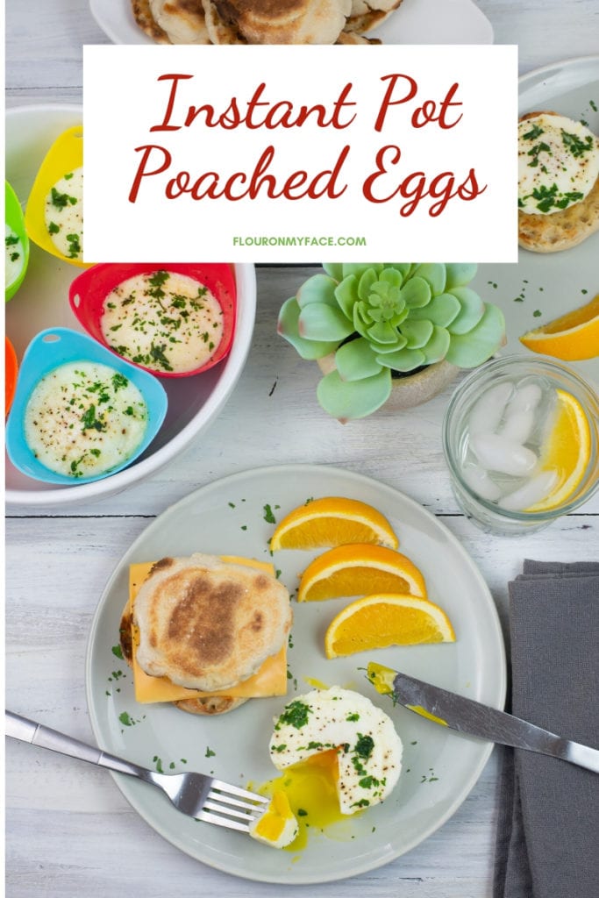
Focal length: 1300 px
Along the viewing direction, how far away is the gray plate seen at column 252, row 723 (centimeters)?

approx. 75.0 cm

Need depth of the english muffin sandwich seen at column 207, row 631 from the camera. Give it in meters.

approx. 0.731 m

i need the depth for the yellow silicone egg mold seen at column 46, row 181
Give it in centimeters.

approx. 75.4 cm

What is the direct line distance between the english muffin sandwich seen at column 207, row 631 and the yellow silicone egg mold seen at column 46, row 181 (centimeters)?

approx. 27.7 cm

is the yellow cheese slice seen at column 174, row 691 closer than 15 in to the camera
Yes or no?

no

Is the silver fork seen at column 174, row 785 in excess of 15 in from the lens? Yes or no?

yes

